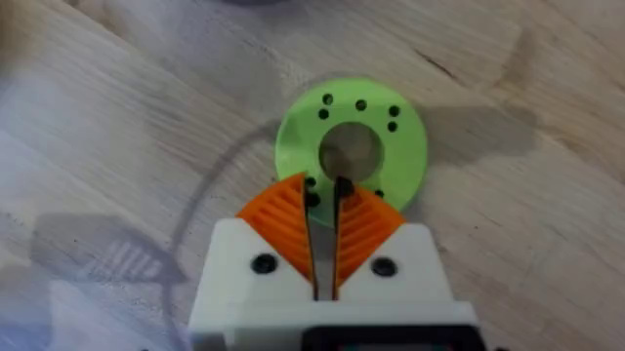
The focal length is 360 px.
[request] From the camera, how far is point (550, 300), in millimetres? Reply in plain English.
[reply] 227 mm or so.
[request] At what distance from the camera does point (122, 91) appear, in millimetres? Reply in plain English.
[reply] Its depth is about 224 mm.
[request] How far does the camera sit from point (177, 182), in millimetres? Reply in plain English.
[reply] About 228 mm.
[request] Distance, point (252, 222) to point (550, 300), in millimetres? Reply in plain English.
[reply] Estimated: 197 mm.
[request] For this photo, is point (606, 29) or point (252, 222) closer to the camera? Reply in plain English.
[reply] Point (252, 222) is the nearer one.
